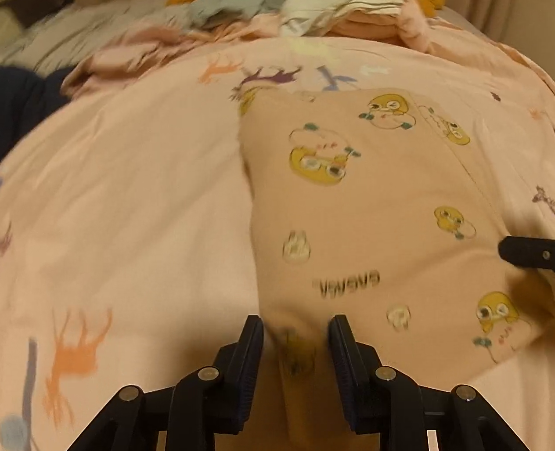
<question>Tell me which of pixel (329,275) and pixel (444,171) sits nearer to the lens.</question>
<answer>pixel (329,275)</answer>
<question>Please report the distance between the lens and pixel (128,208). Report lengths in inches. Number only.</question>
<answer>7.0</answer>
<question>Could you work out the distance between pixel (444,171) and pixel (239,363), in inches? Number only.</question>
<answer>6.6</answer>
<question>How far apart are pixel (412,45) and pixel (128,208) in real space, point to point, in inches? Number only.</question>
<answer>20.4</answer>
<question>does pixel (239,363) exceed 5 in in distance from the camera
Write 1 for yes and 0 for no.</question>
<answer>0</answer>
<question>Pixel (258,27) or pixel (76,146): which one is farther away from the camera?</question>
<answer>pixel (258,27)</answer>
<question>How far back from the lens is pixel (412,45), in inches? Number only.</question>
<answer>14.8</answer>
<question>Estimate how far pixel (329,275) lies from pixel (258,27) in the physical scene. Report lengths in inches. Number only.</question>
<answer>19.7</answer>
